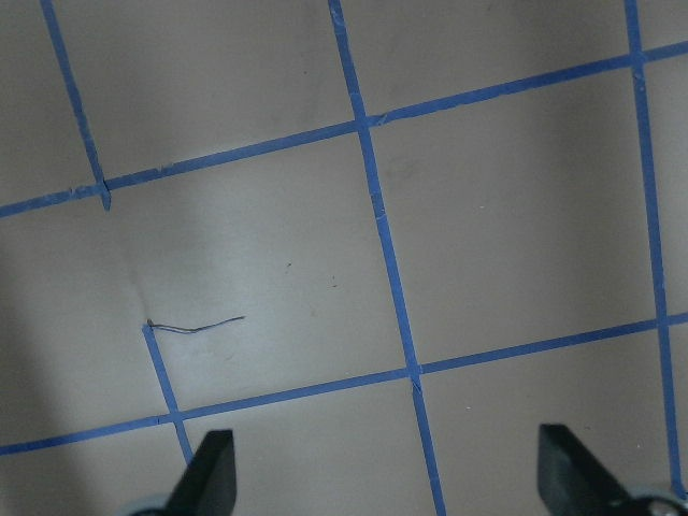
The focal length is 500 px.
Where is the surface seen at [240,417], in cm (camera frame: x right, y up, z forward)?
(-10.8, -16.2, 50.9)

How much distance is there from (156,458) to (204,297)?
7.39 inches

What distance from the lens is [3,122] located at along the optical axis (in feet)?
1.485

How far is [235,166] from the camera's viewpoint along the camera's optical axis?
454 mm

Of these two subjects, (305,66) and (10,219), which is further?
(10,219)

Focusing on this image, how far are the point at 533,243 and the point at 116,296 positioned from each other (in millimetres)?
399

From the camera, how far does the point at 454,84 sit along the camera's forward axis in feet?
1.414

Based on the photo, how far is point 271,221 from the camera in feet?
1.521

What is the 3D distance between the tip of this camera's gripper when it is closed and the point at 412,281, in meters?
0.317

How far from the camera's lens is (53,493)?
538mm

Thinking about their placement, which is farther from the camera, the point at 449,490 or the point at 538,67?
the point at 449,490

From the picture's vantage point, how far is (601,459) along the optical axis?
504 mm

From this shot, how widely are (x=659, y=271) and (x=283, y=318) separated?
354mm

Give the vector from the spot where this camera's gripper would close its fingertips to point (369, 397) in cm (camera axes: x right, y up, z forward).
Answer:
(1.1, -8.1, 33.9)

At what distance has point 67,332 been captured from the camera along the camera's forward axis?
0.496m

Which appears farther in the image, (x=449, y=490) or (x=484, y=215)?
(x=449, y=490)

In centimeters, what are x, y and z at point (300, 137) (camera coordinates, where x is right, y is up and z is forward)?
(-4.1, 10.8, 44.6)

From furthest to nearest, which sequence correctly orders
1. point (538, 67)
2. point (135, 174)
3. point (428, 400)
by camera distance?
1. point (428, 400)
2. point (135, 174)
3. point (538, 67)

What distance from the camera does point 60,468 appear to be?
1.740 feet

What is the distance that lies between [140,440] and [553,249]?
0.453m

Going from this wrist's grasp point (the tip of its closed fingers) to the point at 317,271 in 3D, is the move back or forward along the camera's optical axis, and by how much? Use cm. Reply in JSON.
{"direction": "forward", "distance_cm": 31.2}

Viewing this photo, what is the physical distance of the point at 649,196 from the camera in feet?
1.461

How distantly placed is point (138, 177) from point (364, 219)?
21.2 centimetres

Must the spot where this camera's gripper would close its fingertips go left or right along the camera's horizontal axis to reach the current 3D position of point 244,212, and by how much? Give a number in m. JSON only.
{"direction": "left", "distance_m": 0.106}

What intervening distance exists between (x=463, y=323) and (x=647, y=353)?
0.586ft

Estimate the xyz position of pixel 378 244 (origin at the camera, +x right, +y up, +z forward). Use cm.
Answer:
(3.0, 1.3, 46.5)

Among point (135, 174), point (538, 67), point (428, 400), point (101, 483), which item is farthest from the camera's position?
point (101, 483)
